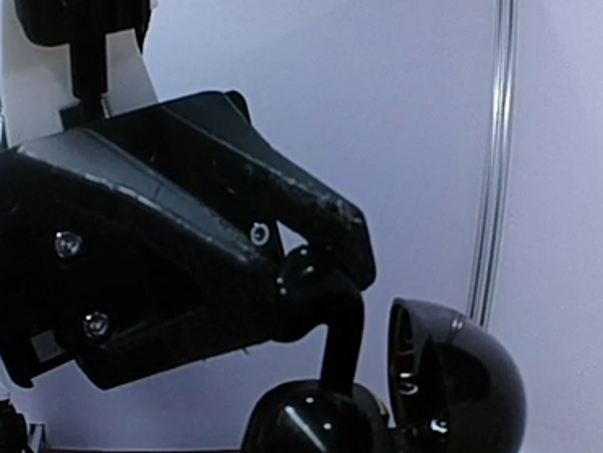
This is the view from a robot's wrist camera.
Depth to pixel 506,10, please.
34.8 inches or so.
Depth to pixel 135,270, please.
5.1 inches or so.
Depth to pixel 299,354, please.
33.0 inches or so.
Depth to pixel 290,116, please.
31.2 inches or so.
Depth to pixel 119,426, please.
29.7 inches or so.
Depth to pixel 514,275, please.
34.5 inches or so.
